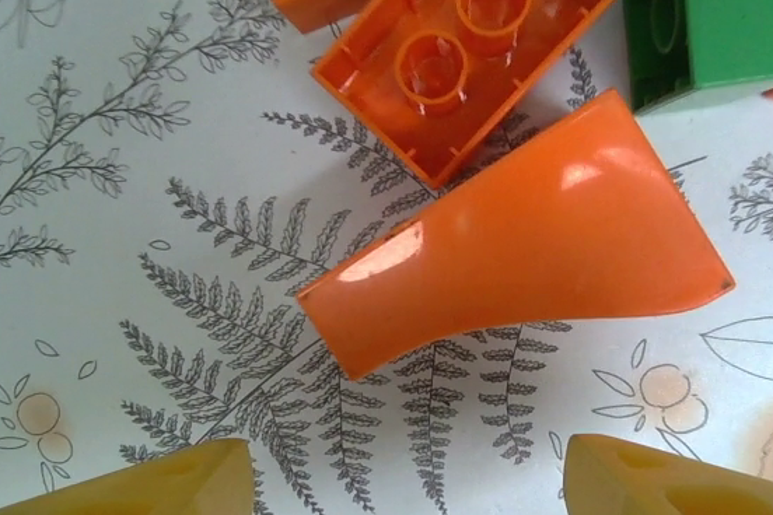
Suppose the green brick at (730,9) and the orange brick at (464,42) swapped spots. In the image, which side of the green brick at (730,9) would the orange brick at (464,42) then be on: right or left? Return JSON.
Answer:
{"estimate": "right"}
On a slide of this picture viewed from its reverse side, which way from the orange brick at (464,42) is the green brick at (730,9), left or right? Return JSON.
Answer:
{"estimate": "left"}
